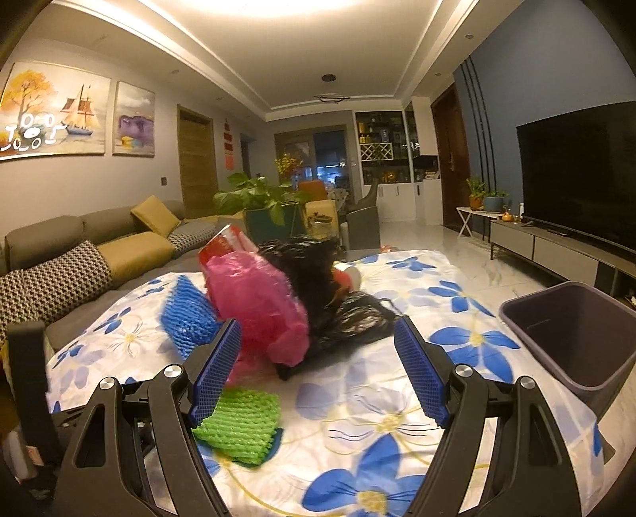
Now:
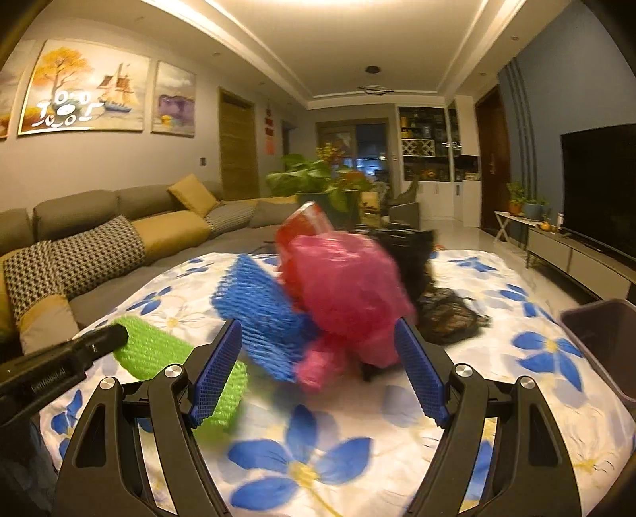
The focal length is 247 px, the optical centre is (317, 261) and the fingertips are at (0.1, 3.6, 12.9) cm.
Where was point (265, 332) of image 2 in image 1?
[194, 339]
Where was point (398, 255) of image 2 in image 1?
[297, 267]
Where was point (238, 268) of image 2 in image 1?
[176, 287]
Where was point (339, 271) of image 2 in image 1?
[237, 285]
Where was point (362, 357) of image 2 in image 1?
[271, 358]
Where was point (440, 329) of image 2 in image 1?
[351, 330]
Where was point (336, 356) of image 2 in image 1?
[246, 357]
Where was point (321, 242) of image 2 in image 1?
[226, 261]
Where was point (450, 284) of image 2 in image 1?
[379, 286]
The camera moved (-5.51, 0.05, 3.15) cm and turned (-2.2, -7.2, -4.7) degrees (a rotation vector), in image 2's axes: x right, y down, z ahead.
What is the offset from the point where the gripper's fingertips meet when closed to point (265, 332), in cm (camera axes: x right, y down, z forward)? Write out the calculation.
In image 1: (194, 339)
Lens distortion: too large to triangulate
Depth ≈ 19.3 cm
Right of the camera ≈ -4.2 cm
Down from the camera ≈ 5.8 cm
Offset = (right, down, depth) - fingertips = (-4.2, 5.8, 19.3) - (0.1, 3.6, 12.9) = (-4.3, 2.2, 6.4) cm
Is that point where the fingertips would close? no
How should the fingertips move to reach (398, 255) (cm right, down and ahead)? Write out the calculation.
In image 1: (297, 267)
Lens distortion: small
Corrected for the turn = (297, 267) rotated by (2.2, 7.2, 4.7) degrees = (328, 257)
Disparity in x = 328 - 398 = -70 px
Pixels from centre = 328 - 317 = 11 px
Depth = (focal length × move right - pixels from centre × move ahead) / disparity = (247 × (-5.51) - 11 × 3.15) / (-70) = (-1360.97 - 34.65) / (-70) = -1395.62 / (-70) = 19.9 cm
Right of the camera ≈ 6.7 cm
Down from the camera ≈ -0.5 cm
Offset = (right, down, depth) - fingertips = (6.7, -0.5, 19.9) - (0.1, 3.6, 12.9) = (6.6, -4.1, 7.0) cm
Is that point where the fingertips would close? no
